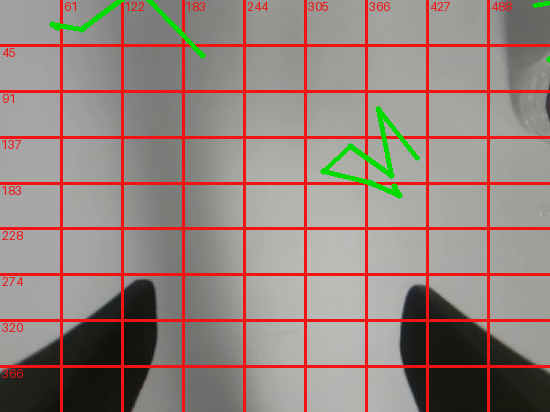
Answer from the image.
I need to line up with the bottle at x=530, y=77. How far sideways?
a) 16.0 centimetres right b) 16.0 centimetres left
a
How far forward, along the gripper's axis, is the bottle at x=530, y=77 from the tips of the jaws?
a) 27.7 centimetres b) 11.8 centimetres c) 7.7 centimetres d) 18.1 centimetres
d
